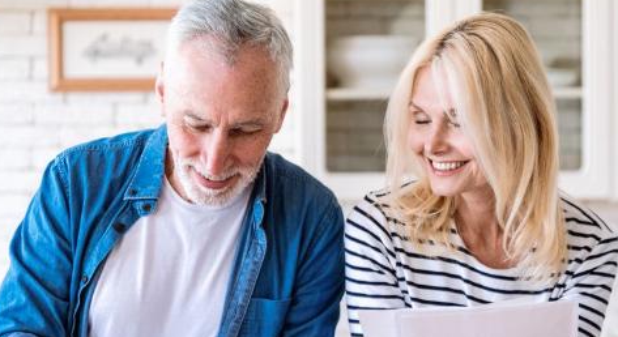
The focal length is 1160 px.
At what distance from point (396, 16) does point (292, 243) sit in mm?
1639

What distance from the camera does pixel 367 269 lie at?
1.93m

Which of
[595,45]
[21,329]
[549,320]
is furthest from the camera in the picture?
[595,45]

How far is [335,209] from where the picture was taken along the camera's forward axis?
6.86ft

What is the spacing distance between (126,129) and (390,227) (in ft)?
6.28

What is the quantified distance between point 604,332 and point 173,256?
6.68 ft

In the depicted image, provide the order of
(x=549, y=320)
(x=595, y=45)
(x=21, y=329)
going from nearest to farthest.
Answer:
(x=549, y=320)
(x=21, y=329)
(x=595, y=45)

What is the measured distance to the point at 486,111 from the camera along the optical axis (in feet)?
6.33

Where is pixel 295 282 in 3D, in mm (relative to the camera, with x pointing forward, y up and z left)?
(2020, -198, 22)

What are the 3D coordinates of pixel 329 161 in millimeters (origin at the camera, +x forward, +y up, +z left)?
(3505, 22, -63)

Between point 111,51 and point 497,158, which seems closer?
point 497,158

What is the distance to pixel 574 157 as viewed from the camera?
137 inches

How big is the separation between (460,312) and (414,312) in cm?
7

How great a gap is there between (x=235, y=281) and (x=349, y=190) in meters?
1.52

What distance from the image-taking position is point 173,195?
2018mm

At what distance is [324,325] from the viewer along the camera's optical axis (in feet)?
6.59

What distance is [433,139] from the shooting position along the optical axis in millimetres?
1948

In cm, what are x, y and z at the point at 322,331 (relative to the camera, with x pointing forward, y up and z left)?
(200, -28, -2)

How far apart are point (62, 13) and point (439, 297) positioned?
6.96 feet

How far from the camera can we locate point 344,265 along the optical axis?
6.75 feet

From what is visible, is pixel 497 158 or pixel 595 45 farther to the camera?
pixel 595 45

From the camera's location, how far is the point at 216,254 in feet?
6.60

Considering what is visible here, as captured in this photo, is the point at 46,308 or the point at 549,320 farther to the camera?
the point at 46,308
